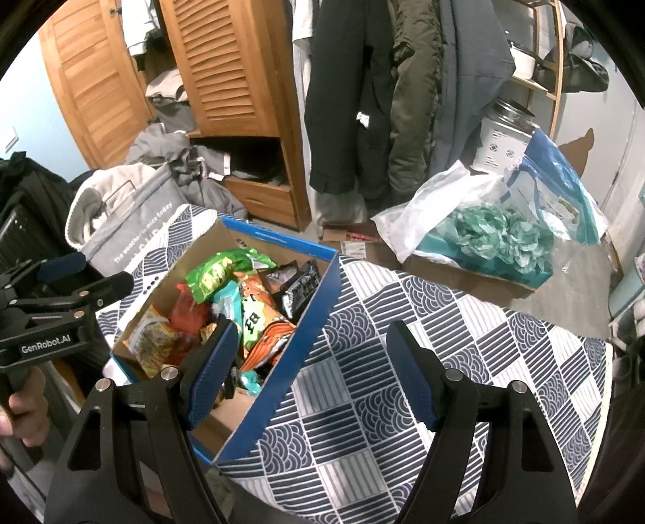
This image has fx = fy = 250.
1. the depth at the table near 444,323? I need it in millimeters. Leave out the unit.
346
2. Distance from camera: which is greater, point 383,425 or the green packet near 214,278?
green packet near 214,278
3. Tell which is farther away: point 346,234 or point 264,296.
point 346,234
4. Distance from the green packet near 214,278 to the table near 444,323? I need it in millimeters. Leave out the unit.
356
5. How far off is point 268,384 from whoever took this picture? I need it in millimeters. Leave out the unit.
240
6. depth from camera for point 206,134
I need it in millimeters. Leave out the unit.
807
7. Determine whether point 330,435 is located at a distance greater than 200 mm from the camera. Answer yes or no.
Yes
